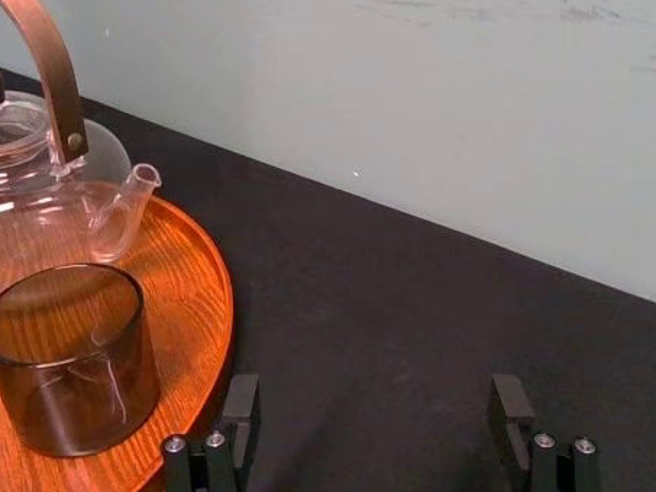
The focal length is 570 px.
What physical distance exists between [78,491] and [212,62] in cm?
35.4

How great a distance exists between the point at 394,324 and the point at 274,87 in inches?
9.07

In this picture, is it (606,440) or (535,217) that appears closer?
(606,440)

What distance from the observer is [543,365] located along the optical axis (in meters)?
0.313

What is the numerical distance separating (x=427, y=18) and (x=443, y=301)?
0.185m

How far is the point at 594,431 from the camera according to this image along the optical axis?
0.908 feet

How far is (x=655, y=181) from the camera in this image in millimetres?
336

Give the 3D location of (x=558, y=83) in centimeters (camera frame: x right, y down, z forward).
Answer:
(14.2, -10.0, 33.9)

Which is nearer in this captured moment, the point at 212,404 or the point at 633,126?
the point at 212,404

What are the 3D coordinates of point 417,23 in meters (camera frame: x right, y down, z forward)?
(0.060, -0.148, 0.370)

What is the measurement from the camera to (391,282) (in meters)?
0.369

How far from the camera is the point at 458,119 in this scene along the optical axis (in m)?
0.386

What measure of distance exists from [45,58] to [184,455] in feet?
0.698

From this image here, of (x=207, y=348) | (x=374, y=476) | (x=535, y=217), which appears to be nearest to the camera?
(x=374, y=476)

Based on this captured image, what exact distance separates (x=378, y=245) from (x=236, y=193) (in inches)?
5.07

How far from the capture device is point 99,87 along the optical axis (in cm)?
59.7

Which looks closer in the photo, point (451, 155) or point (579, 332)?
point (579, 332)

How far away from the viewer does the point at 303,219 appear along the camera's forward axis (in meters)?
0.430

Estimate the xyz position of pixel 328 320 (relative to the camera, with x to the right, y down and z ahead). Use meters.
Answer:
(0.000, 0.044, 0.339)

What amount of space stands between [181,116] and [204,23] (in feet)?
0.327

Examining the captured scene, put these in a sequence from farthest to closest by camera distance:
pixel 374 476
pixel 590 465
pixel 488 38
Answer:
pixel 488 38
pixel 374 476
pixel 590 465

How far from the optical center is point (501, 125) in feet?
1.219

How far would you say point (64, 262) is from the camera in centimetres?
31.6
